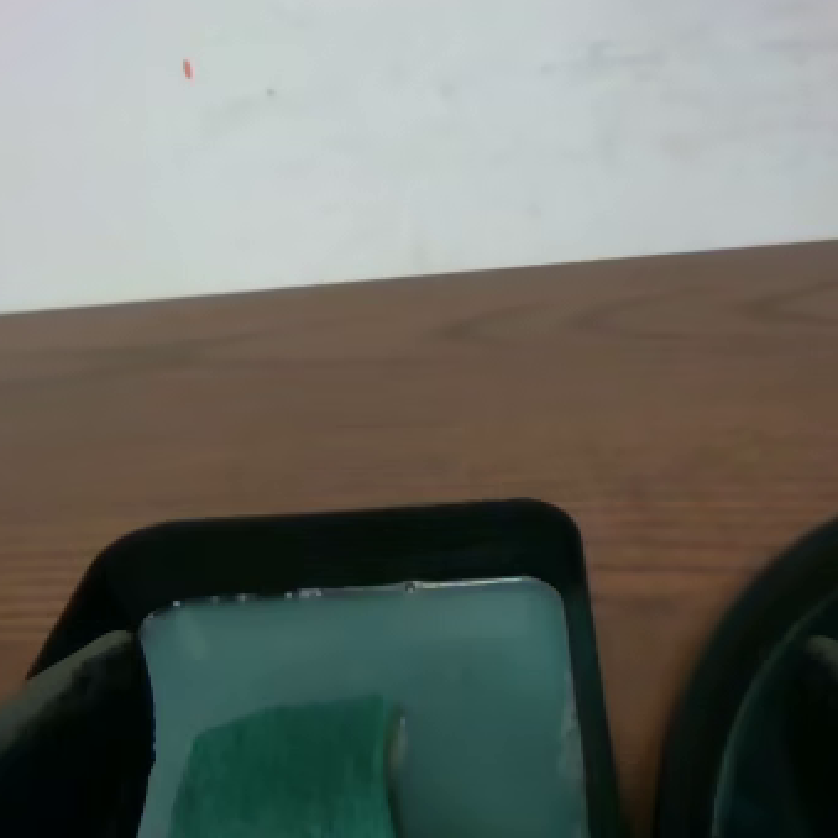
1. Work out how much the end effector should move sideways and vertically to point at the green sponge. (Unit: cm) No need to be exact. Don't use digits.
Five centimetres left / thirteen centimetres down
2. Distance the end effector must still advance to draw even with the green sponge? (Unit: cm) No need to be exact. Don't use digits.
Nine centimetres
